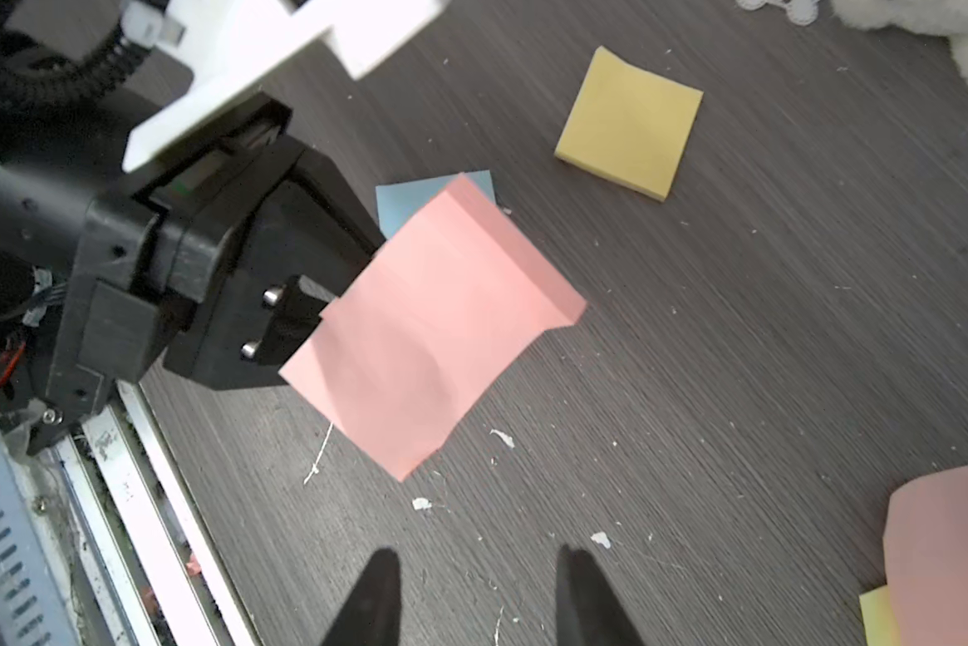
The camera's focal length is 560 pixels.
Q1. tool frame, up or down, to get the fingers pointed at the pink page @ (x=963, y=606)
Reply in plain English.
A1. The gripper should go down.

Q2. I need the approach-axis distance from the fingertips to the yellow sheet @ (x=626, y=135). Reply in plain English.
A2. Approximately 29.5cm.

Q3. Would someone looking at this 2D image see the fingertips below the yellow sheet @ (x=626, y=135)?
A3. Yes.

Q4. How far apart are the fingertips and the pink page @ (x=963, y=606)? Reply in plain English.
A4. I estimate 31.3cm.

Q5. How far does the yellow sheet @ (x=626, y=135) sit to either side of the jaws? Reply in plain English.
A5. 8.6cm to the right, approximately.

